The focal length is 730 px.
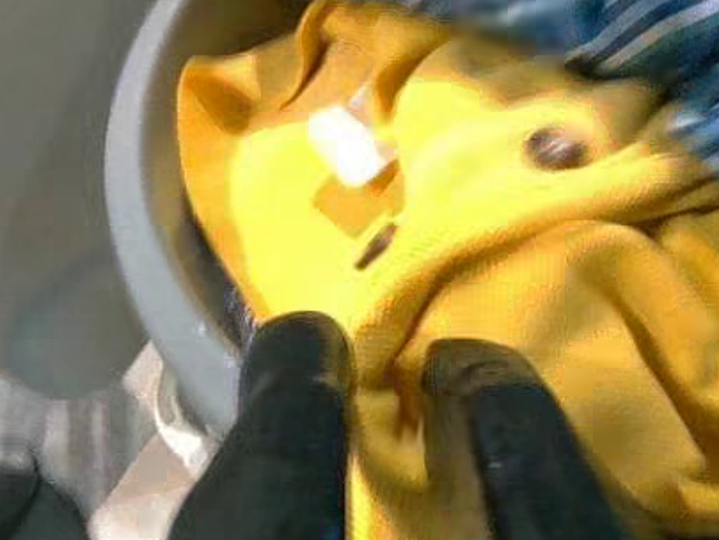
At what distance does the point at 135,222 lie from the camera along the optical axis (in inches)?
8.19

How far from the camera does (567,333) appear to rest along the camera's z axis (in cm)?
11.9

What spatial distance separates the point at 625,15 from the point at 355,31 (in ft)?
0.391

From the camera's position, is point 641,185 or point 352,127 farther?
point 352,127

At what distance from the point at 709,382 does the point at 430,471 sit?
0.194 ft

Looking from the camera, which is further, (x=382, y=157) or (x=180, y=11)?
(x=180, y=11)

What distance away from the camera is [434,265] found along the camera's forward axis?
122mm

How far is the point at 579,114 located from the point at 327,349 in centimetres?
8.6

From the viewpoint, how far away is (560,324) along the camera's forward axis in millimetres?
119

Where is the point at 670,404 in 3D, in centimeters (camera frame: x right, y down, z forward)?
(5.1, 2.2, 11.8)

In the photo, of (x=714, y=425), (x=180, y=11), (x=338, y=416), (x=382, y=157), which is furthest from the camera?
(x=180, y=11)

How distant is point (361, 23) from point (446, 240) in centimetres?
13.4

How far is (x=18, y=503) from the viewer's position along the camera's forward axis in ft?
2.667

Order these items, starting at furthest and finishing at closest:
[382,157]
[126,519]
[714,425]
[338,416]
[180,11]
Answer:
[126,519] > [180,11] > [382,157] > [714,425] > [338,416]

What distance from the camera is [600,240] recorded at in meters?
0.126

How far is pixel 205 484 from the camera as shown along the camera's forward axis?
65 millimetres

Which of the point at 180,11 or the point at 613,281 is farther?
the point at 180,11

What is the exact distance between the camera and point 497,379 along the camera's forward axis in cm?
7.8

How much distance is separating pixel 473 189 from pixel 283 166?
0.099m

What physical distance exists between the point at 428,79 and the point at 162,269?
0.280 feet

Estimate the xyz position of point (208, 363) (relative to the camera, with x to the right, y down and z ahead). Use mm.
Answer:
(-34, 21, 162)

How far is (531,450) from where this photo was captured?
6.7cm

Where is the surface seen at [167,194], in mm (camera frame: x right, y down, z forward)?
(-59, -23, 223)
